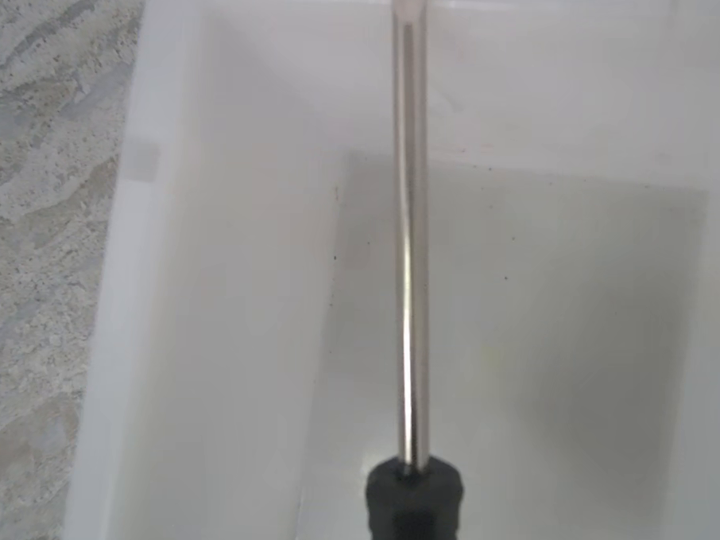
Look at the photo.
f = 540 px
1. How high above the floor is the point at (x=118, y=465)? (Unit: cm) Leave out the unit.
7.6
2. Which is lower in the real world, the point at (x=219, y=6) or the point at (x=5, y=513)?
point at (x=5, y=513)
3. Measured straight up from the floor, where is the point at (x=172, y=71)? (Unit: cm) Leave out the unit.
7.7
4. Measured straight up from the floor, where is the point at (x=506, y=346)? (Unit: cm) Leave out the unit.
0.0
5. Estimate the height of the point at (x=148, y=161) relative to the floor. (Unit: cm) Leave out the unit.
7.7
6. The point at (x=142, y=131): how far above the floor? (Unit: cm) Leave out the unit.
7.7
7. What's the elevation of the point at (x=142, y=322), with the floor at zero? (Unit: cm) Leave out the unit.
7.6
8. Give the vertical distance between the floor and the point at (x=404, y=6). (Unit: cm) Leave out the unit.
7.5
